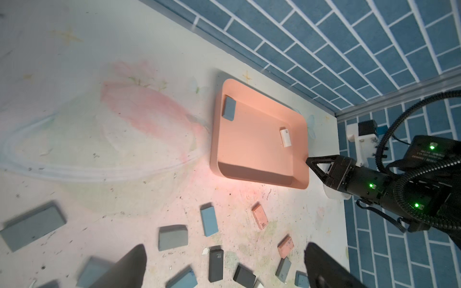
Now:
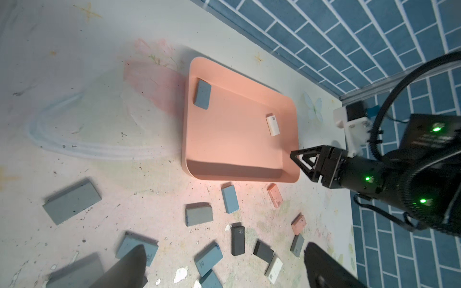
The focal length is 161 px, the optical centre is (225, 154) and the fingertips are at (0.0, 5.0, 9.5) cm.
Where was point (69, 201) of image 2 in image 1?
[29, 226]
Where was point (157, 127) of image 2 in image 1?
[133, 147]
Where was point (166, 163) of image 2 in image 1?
[140, 185]
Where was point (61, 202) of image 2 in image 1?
[19, 227]
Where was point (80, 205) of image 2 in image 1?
[41, 230]
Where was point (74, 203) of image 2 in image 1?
[34, 229]
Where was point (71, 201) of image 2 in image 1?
[31, 226]
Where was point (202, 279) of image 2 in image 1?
out of view
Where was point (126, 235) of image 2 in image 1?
[90, 261]
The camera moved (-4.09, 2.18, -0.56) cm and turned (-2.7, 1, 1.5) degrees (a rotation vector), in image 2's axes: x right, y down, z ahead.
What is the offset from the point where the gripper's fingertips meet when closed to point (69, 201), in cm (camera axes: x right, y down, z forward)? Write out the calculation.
Match in image 1: (29, 226)
Lens distortion: small
Without the rotation = (29, 226) rotated by (2.7, -1, -1.5) degrees = (28, 224)
Shift in x = 28 - 69 = -41 px
Pixels from centre = 28 - 225 = -197 px
Depth = (focal length * move right - pixels from centre * move ahead) / shift = (161 * (-4.09) - (-197) * (-0.56)) / (-41) = (-658.49 - 110.32) / (-41) = -768.81 / (-41) = 18.8 cm
Right of the camera ~ -18.1 cm
Down from the camera ~ 5.0 cm
From the fingertips = (right, down, depth) - fingertips = (-18.1, 5.0, 18.8) - (0.0, 5.0, 9.5) = (-18.1, 0.0, 9.3) cm
Would the fingertips close on that exact spot? no
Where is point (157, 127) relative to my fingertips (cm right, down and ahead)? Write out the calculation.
Match in image 1: (133, 147)
Lens distortion: small
Without the rotation = (133, 147) rotated by (2.7, -1, -1.5) degrees = (129, 142)
Shift in x = 129 - 157 = -28 px
Pixels from centre = 129 - 225 = -96 px
Depth = (focal length * move right - pixels from centre * move ahead) / shift = (161 * (-4.09) - (-96) * (-0.56)) / (-28) = (-658.49 - 53.76) / (-28) = -712.25 / (-28) = 25.4 cm
Right of the camera ~ -10.7 cm
Down from the camera ~ -4.0 cm
From the fingertips = (right, down, depth) - fingertips = (-10.7, -4.0, 25.4) - (0.0, 5.0, 9.5) = (-10.7, -9.0, 15.9) cm
Would the fingertips close on that exact spot? no
